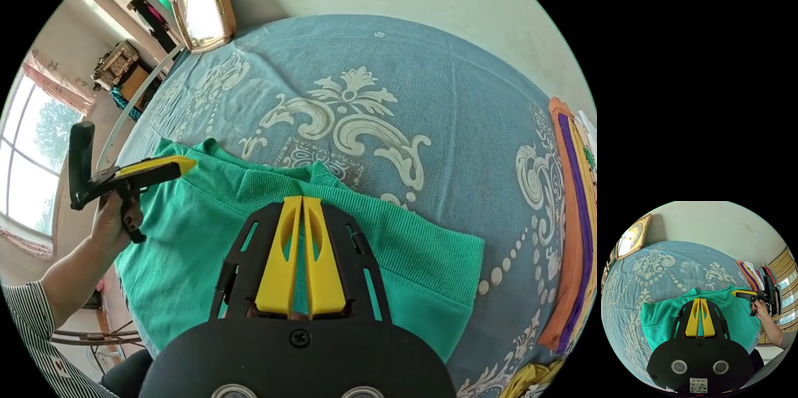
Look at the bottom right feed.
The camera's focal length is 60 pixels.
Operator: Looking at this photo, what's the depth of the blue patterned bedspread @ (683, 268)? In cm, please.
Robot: About 27.5cm.
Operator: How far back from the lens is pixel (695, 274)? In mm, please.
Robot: About 290mm.
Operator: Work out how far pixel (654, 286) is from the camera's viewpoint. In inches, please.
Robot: About 7.8in.
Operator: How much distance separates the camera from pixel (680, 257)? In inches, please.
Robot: About 11.6in.
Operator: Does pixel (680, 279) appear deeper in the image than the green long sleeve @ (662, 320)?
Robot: Yes.
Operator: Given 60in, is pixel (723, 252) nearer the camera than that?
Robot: Yes.
